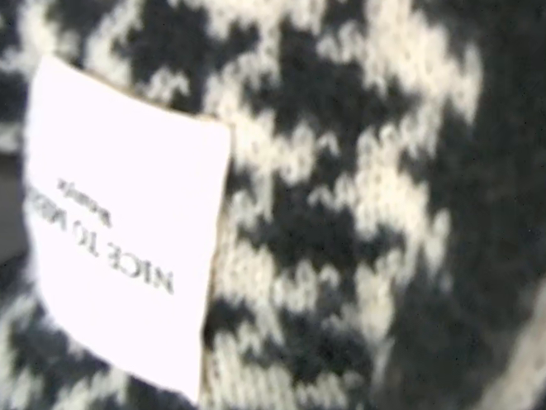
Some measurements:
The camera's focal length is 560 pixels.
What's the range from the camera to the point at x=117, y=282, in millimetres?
124 millimetres
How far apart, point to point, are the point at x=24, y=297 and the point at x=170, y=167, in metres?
0.050 metres
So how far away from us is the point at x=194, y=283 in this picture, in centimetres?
11.4 centimetres
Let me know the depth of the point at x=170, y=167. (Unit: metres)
0.110 metres
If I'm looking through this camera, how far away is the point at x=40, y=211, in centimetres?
13.0 centimetres
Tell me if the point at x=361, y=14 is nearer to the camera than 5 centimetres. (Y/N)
N
